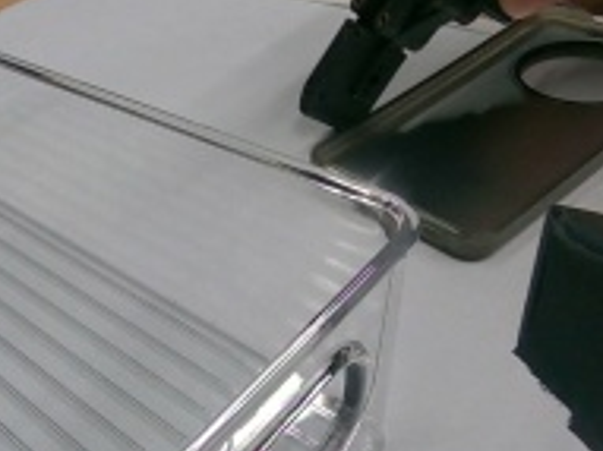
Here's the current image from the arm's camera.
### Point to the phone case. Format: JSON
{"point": [531, 124]}

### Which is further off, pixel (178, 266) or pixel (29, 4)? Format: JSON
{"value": "pixel (29, 4)"}

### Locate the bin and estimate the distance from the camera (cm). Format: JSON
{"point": [42, 282], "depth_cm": 23.1}

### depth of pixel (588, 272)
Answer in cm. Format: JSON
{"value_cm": 8.9}

